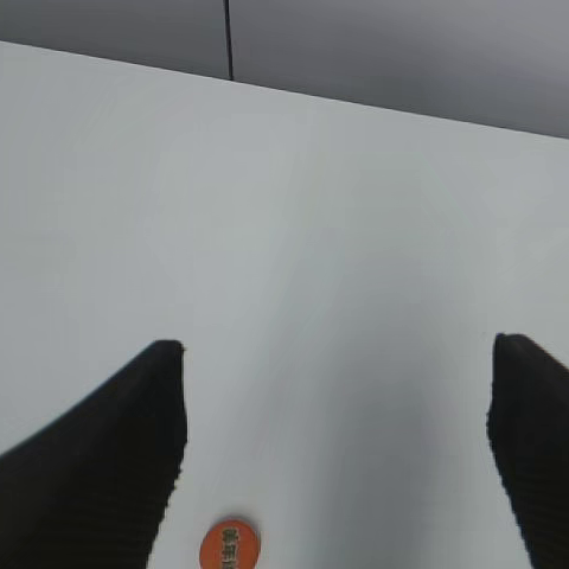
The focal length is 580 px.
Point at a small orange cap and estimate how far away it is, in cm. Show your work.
Location: (230, 545)
Edges: (202, 544), (259, 544)
Span in pixels = 259 - 202 = 57 px
True span ~ 2.7 cm
Depth = focal length * true span / span in pixels = 580 * 2.7 / 57 = 27.5 cm
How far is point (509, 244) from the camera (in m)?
0.38
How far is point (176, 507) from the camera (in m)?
0.29
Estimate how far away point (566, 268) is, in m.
0.38
